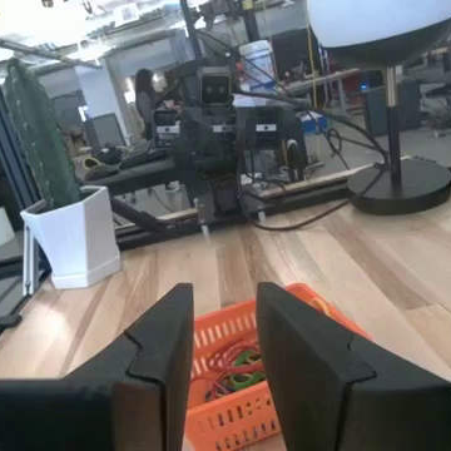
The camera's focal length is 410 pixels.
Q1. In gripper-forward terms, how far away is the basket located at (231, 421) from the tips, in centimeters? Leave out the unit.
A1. 11.3

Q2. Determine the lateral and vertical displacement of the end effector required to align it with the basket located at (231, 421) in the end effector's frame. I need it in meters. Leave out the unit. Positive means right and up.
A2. (0.018, -0.161)

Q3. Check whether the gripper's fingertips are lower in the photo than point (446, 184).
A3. yes

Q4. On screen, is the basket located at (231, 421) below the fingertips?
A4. yes

